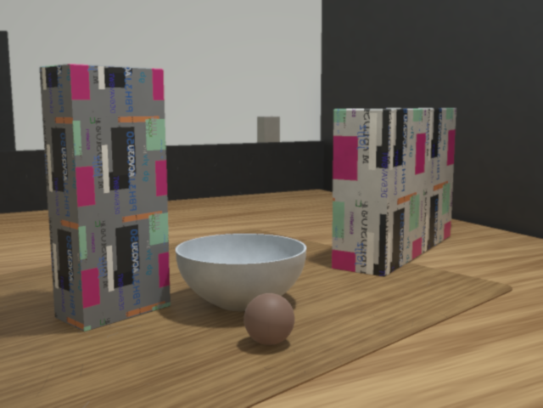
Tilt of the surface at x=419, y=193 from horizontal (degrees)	90 degrees
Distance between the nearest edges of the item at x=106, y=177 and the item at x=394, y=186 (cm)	20.9 cm
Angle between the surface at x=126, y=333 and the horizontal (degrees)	0 degrees
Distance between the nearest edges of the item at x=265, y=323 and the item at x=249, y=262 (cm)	2.6 cm
